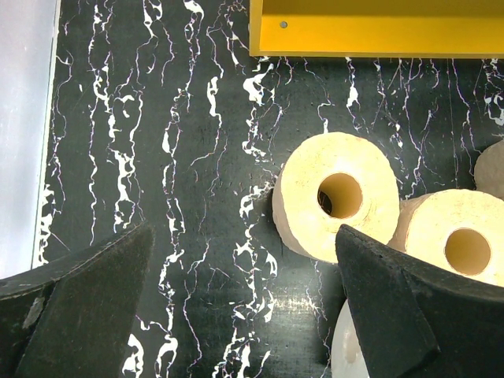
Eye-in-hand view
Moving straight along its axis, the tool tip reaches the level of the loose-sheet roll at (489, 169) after 17 centimetres.
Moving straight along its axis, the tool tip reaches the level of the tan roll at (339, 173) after 10 centimetres.
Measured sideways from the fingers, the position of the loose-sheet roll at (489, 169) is 28 centimetres right.
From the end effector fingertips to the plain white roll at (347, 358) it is 22 centimetres.
